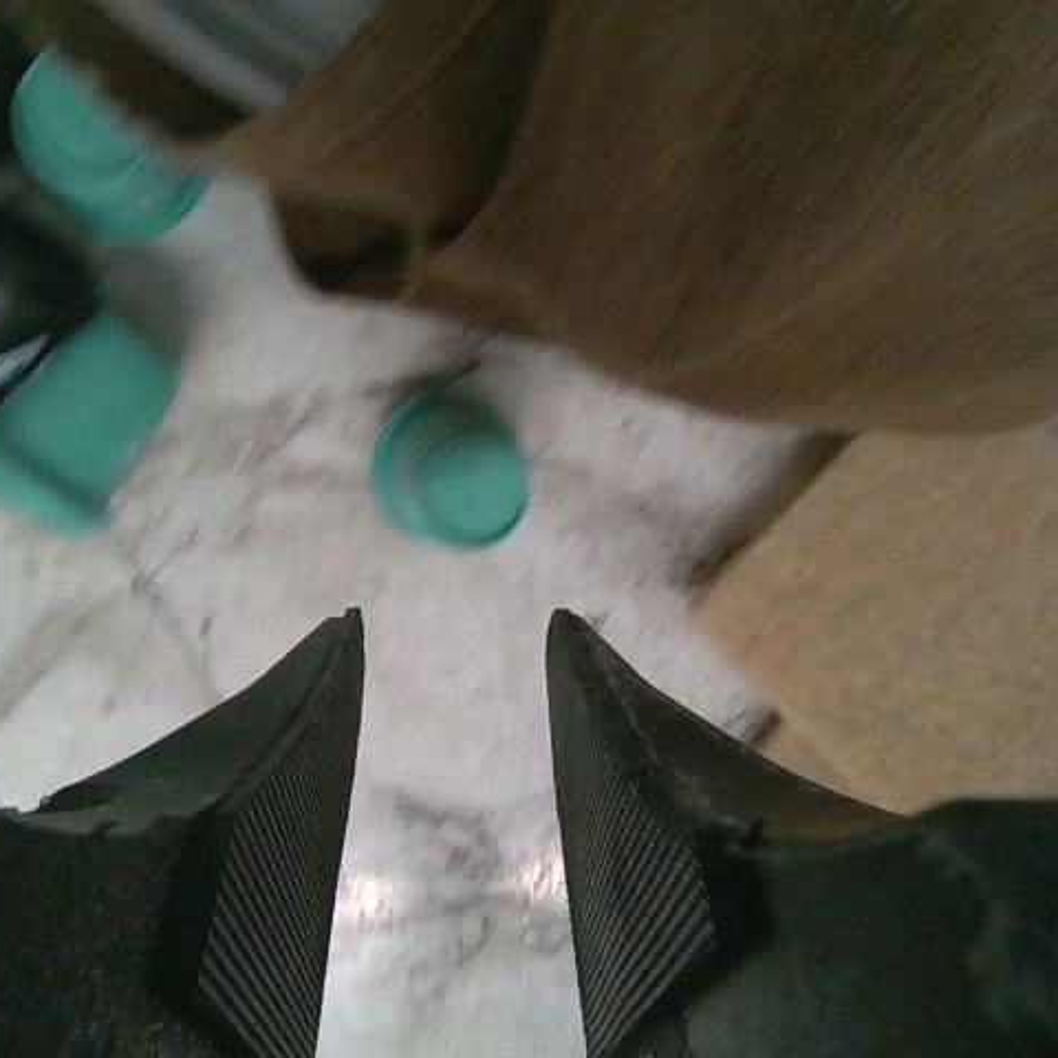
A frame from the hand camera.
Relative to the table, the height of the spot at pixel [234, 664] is 0.0 centimetres.
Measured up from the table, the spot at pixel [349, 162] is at 9.3 centimetres.
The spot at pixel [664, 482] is 0.0 centimetres above the table.
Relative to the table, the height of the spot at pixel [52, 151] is 4.0 centimetres.
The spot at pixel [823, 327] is 7.3 centimetres above the table.
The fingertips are 7.6 centimetres off the table.
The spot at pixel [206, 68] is 8.5 centimetres above the table.
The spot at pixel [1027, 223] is 10.4 centimetres above the table.
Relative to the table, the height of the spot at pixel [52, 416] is 2.9 centimetres.
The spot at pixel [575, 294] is 9.0 centimetres above the table.
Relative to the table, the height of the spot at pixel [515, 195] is 9.9 centimetres.
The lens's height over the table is 21.7 centimetres.
